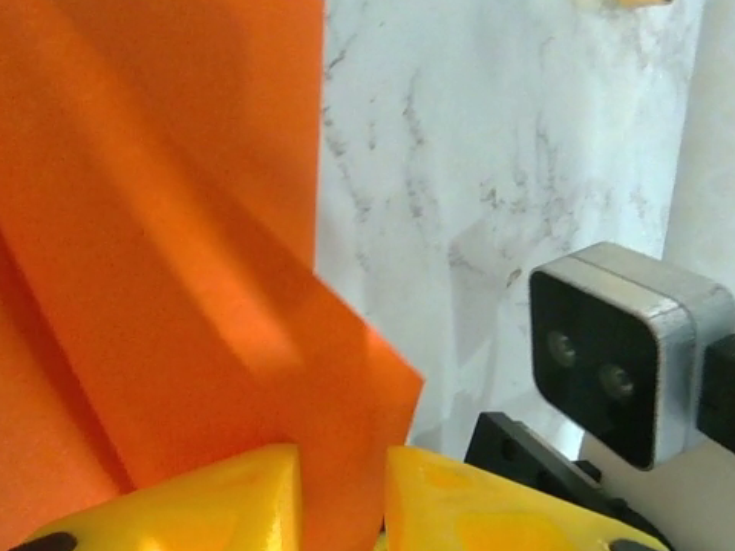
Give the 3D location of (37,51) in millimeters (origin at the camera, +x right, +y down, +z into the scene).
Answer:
(-41, -28, 73)

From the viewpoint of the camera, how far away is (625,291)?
133mm

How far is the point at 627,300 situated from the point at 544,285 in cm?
2.3

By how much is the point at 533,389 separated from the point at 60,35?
0.258 m

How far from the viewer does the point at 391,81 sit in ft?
0.479

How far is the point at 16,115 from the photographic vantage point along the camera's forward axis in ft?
0.235

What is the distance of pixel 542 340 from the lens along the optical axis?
159mm

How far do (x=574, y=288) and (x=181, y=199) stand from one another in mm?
92

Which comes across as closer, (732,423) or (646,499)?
(732,423)

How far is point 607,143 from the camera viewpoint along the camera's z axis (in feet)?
1.100

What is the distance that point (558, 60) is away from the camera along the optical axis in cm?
24.6

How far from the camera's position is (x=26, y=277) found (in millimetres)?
76

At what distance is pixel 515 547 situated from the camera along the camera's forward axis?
0.071 metres

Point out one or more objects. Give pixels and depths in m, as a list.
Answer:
- paper [81,231]: 0.081 m

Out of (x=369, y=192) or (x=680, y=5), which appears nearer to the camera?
(x=369, y=192)

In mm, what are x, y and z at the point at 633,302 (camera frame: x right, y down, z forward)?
(56, 6, 129)

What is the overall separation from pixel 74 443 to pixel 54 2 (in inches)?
2.36

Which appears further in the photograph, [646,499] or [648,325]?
[646,499]
